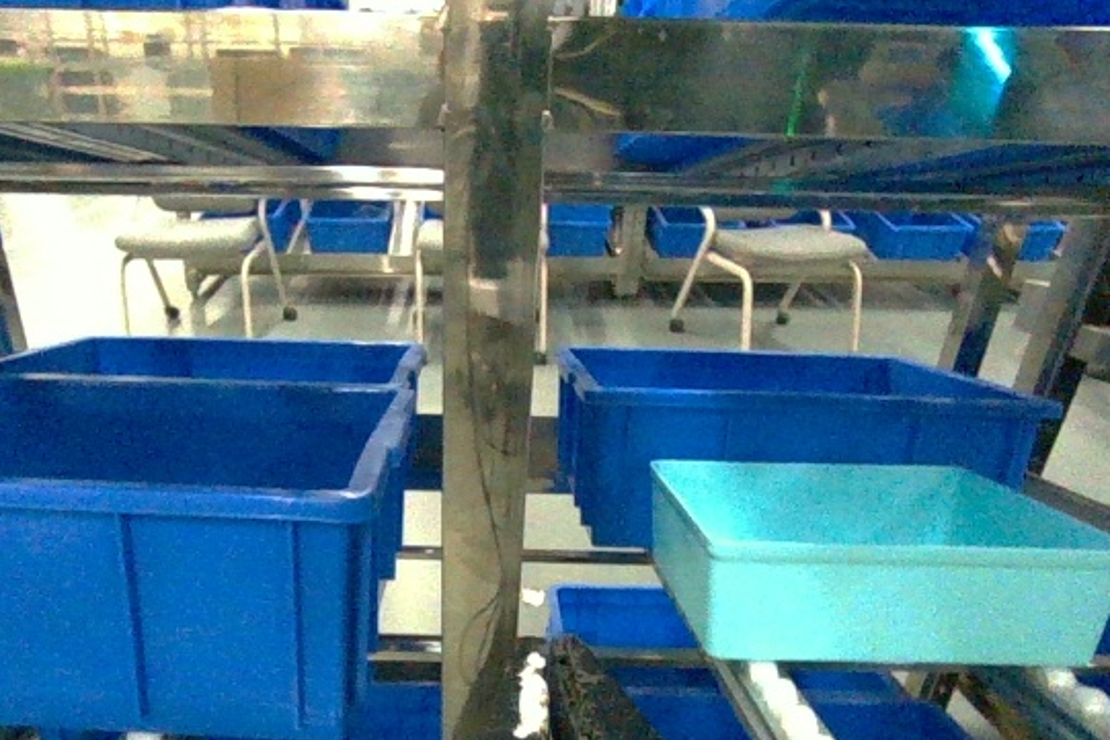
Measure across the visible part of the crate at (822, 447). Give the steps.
Real size ≈ 50.6 cm
Edge pixels: (559, 447), (1031, 447)
Apparent size = 1031 - 559 = 472 px
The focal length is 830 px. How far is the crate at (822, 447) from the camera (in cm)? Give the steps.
Depth = focal length * real size / apparent size = 830 * 50.6 / 472 = 89.0 cm
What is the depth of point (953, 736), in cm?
98.8
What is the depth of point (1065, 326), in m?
1.064
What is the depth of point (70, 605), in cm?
49.5
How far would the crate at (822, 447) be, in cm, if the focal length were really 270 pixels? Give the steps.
Depth = focal length * real size / apparent size = 270 * 50.6 / 472 = 28.9 cm
